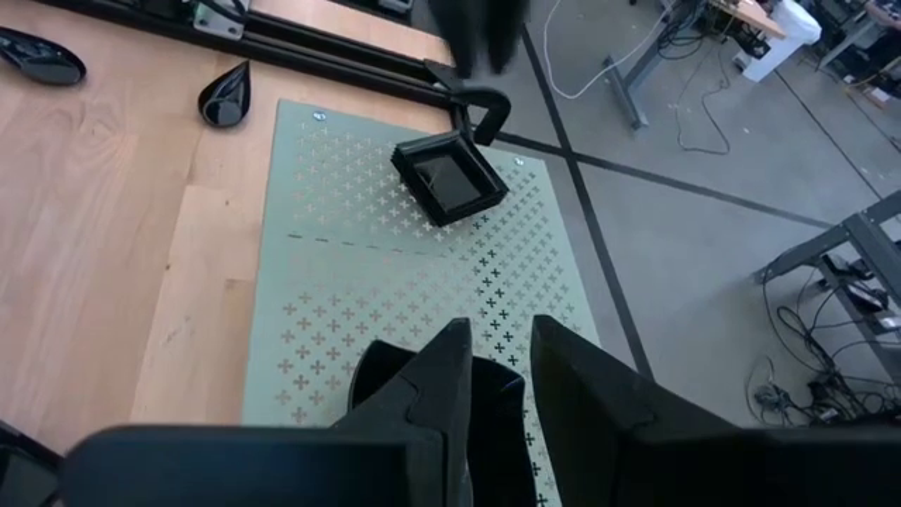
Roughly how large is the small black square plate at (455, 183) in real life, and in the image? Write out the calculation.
Real size ≈ 6.5 cm
Edge pixels: (423, 139), (475, 213)
Apparent size = √((475 - 423)² + (213 - 139)²) = 90 px
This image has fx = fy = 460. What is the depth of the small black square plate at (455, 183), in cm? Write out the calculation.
Depth = focal length × real size / apparent size = 460 × 6.5 / 90 = 33.2 cm
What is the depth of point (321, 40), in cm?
59.7
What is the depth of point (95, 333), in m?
0.336
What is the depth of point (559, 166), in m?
2.203
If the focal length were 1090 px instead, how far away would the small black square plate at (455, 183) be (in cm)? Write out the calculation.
Depth = focal length × real size / apparent size = 1090 × 6.5 / 90 = 78.7 cm
